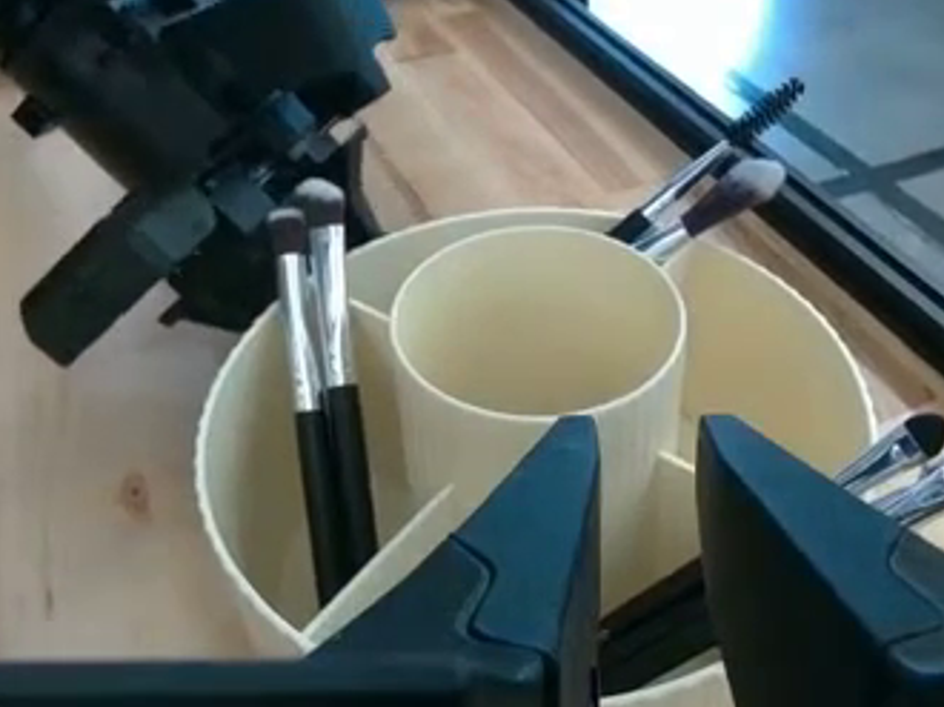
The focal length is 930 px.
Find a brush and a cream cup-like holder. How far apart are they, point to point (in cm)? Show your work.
Brush: at (316, 196), depth ≈ 23.8 cm
Cream cup-like holder: at (748, 356), depth ≈ 24.5 cm
Offset across the image ≈ 11.9 cm
Depth offset = 24.5 − 23.8 = 0.7 cm
Total distance = √(offset across the image² + depth offset²) = √(11.9² + 0.7²) = 11.9 cm
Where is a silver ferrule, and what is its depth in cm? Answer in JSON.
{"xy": [304, 373], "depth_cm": 22.6}
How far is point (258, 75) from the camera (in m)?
0.284
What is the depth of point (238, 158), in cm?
28.9
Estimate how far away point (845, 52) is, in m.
2.510
